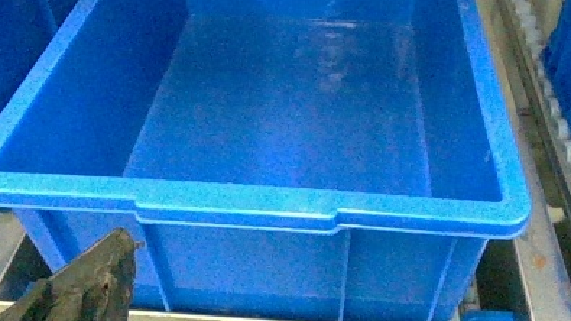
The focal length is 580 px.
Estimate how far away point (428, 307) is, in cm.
43.4
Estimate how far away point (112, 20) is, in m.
0.553
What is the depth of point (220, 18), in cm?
81.6
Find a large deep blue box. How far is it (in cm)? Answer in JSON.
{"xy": [265, 96], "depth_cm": 67.7}
